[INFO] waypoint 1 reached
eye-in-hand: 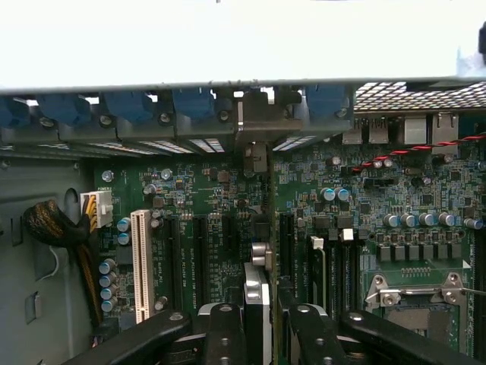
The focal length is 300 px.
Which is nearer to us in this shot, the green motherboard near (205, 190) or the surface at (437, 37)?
The surface at (437, 37).
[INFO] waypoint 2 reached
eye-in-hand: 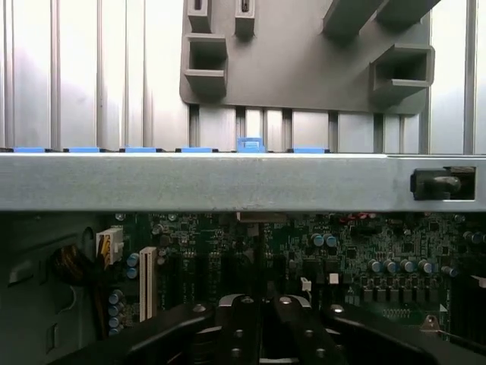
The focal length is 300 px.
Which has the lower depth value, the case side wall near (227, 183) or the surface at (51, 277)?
The case side wall near (227, 183).
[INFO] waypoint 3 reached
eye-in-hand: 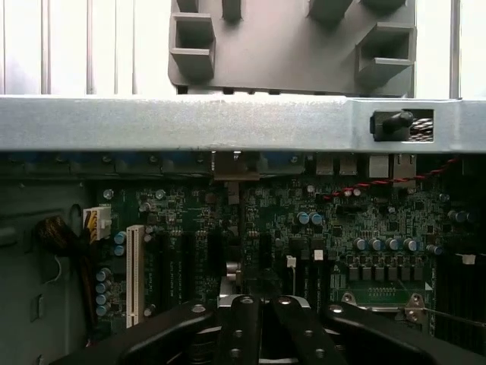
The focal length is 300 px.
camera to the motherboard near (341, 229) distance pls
About 24.2 centimetres.
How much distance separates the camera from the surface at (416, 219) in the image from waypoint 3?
About 24.2 centimetres.
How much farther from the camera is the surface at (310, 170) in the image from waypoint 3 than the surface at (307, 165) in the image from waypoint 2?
15.1 centimetres.
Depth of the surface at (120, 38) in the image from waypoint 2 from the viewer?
About 25.3 centimetres.
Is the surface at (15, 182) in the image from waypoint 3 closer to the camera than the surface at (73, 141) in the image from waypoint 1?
No.
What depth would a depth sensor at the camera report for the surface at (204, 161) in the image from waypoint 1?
About 21.4 centimetres.
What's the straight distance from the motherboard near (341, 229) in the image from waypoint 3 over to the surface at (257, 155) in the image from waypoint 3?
About 14.4 centimetres.
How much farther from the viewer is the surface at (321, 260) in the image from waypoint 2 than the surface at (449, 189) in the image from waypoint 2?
About 15.9 centimetres.
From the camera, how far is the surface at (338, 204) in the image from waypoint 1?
About 21.7 centimetres.
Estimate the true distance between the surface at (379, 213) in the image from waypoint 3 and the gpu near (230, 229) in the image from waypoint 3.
About 12.2 centimetres.
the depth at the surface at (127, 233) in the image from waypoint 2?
About 23.8 centimetres.
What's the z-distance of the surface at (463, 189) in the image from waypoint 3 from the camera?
About 24.3 centimetres.
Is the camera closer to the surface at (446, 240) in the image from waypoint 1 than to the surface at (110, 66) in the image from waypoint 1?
No.
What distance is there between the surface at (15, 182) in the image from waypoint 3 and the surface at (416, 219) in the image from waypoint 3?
About 28.1 centimetres.
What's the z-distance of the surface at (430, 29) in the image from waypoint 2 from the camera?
About 25.8 centimetres.
